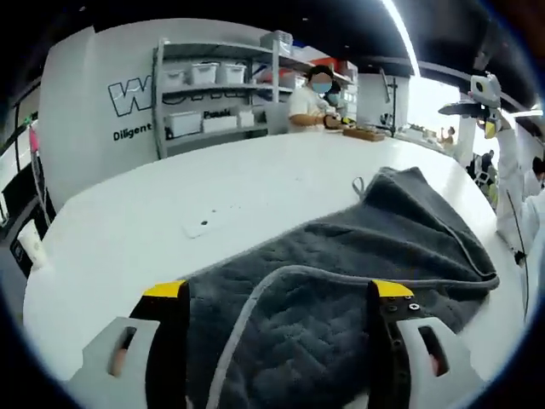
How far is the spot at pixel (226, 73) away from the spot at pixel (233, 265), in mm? 2132
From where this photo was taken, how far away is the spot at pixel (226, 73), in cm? 158.1
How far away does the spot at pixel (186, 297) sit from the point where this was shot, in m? 0.088
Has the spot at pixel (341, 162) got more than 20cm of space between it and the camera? Yes
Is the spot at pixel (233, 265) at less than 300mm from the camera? Yes
